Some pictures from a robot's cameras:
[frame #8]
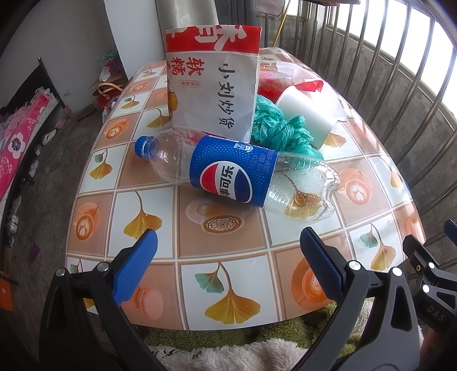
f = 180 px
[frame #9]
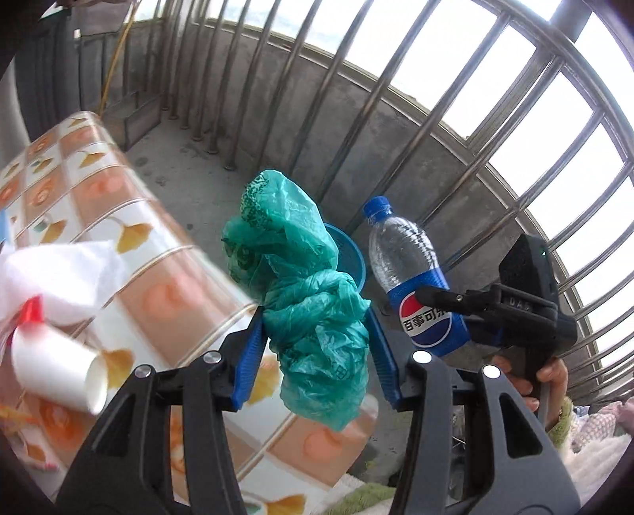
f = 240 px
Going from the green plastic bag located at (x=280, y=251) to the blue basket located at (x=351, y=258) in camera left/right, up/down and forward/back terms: 114 millimeters to the right, 18 millimeters down and 616 millimeters forward.
